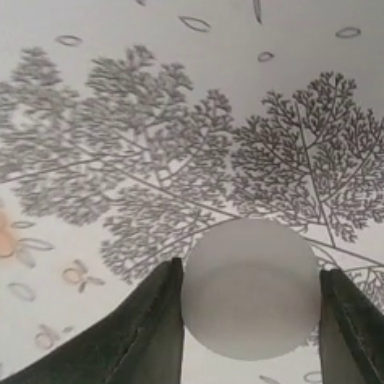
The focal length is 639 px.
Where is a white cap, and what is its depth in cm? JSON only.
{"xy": [250, 274], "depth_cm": 13.9}
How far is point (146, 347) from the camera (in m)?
0.095
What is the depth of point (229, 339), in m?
0.145
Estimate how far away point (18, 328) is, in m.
0.205
